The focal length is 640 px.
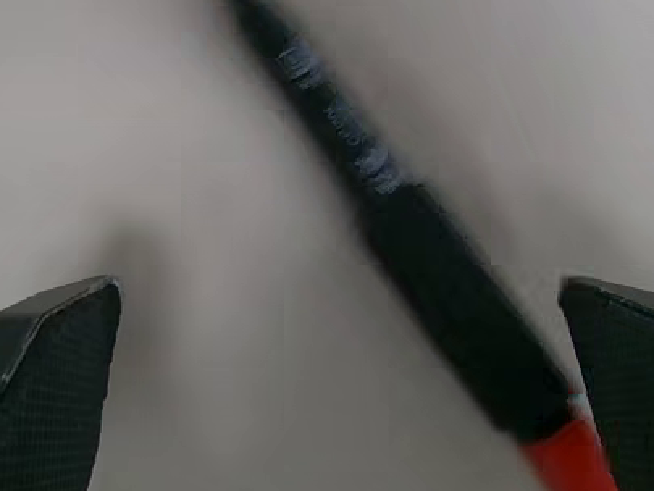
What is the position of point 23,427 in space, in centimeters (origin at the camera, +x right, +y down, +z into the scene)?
(-3.2, 1.9, 6.4)

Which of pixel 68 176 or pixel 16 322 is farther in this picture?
pixel 68 176

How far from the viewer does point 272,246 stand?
0.11m

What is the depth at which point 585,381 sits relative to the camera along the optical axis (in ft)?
0.34

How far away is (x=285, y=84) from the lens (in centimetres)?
11.1

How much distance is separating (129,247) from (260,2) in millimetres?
49

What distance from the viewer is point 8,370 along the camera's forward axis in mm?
64

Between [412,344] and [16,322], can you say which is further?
[412,344]

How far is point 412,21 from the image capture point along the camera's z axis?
11.8 centimetres

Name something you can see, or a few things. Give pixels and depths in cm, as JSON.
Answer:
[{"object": "black marker", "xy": [415, 247], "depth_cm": 10.9}]

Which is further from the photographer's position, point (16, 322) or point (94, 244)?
point (94, 244)

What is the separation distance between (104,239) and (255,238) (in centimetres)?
2.5

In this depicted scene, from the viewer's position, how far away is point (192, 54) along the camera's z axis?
11.0 centimetres

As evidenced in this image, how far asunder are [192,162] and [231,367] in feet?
0.12

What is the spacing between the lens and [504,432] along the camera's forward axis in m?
0.10

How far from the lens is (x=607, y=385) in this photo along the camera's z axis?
8.8cm

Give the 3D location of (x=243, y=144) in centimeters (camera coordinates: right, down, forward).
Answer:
(-1.4, -1.7, 10.9)
